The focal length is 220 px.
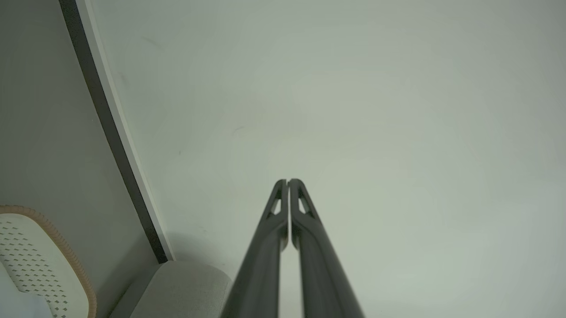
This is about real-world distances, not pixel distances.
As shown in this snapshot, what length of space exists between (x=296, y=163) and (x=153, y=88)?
416 mm

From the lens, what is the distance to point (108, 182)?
1.958 ft

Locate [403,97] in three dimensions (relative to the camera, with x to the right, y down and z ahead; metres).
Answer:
(0.295, -0.176, 0.529)

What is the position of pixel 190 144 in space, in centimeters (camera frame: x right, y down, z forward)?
(-25.8, -6.7, 59.7)

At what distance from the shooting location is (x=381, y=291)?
2.970 feet

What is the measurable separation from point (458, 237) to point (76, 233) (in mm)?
1145

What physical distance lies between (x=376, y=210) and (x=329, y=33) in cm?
53.3

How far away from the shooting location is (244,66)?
1.640ft

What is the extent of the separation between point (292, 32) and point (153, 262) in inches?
35.21

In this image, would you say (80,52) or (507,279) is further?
(507,279)

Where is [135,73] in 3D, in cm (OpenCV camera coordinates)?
(-35.8, -22.9, 51.0)

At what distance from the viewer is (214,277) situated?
665 mm

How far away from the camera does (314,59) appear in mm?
493

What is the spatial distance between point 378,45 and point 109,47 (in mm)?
618

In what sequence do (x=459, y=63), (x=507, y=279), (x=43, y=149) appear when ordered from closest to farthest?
(x=43, y=149)
(x=459, y=63)
(x=507, y=279)

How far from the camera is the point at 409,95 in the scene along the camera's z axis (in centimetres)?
52.6

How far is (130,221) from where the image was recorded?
684 mm

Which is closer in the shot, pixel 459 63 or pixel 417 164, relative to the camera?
pixel 459 63

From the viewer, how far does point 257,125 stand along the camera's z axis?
0.569m

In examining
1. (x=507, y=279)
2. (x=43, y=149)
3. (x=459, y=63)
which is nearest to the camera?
(x=43, y=149)

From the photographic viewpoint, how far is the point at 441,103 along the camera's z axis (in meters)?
0.531

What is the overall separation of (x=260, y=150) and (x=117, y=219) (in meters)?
0.478

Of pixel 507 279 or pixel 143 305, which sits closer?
pixel 143 305
